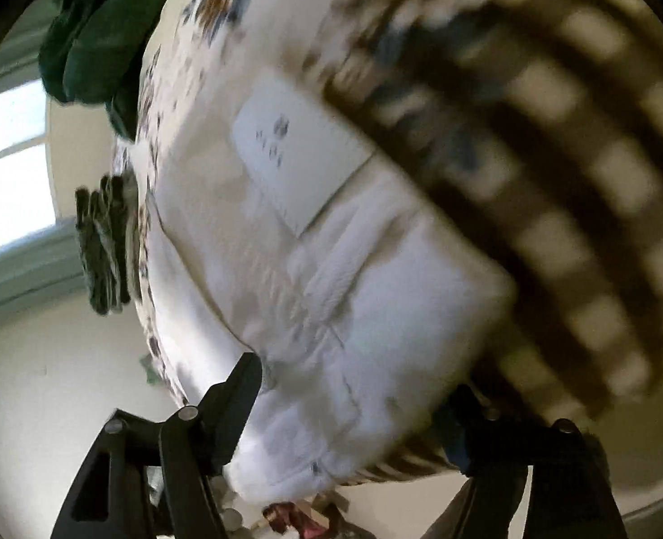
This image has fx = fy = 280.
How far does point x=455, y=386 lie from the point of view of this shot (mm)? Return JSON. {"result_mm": 74}
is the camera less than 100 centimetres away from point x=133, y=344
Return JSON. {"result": false}
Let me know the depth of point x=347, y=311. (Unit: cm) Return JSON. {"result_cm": 9.3}
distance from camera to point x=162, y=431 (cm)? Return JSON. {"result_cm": 5.7}
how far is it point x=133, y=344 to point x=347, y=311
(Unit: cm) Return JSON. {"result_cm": 261.9}
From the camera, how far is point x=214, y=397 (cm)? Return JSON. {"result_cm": 7.8}
